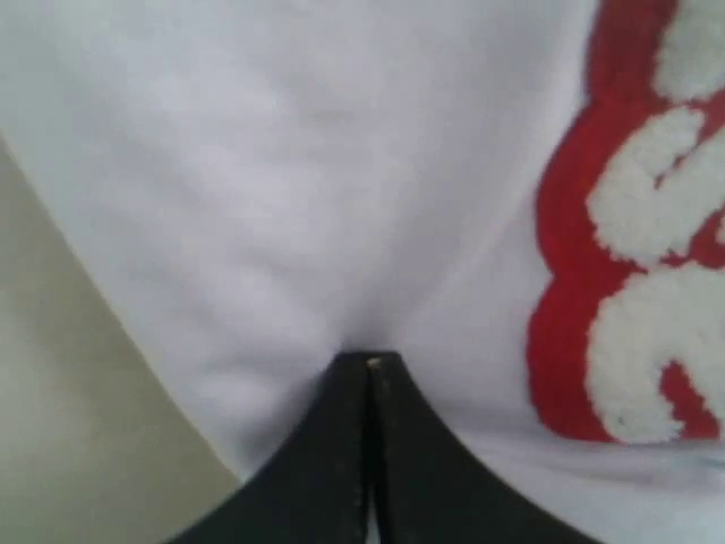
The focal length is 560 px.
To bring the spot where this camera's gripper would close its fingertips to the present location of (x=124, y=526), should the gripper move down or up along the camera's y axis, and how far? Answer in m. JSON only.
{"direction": "down", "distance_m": 0.026}

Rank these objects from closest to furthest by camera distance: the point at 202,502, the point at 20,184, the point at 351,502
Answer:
the point at 351,502 → the point at 20,184 → the point at 202,502

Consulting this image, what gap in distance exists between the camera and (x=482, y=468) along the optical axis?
2.92 inches

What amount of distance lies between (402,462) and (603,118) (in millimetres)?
82

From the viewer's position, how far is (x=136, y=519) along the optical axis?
0.118 meters

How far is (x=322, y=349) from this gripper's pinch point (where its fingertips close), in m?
0.016

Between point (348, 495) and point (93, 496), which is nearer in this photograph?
point (348, 495)

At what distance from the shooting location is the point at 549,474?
0.136 meters

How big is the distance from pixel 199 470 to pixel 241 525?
0.064 meters

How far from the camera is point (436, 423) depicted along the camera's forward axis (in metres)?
0.087

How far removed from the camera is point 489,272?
0.120 m

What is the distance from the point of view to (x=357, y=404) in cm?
9.3

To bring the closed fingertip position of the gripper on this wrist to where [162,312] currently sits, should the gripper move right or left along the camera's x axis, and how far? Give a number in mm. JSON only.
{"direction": "left", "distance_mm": 38}

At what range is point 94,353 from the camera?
0.355 ft

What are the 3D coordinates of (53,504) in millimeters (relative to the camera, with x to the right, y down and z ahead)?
(-61, 52, 113)

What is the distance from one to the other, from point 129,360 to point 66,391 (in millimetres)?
13

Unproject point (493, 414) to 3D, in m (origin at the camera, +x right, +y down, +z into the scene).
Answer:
(0.030, 0.038, 0.129)

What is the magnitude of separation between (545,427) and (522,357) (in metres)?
0.019

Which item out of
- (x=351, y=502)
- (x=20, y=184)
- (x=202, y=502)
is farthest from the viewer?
(x=202, y=502)

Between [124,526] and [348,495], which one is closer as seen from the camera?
[348,495]

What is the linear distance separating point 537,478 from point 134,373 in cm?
9.6

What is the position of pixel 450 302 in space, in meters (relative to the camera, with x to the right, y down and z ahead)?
(0.019, 0.012, 0.121)

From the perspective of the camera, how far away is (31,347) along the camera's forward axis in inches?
4.14

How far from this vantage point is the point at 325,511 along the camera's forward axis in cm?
6.4

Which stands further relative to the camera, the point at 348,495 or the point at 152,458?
the point at 152,458

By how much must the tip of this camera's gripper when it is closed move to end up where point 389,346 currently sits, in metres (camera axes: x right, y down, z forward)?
(0.004, -0.010, 0.000)

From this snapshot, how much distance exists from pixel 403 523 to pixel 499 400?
72 mm
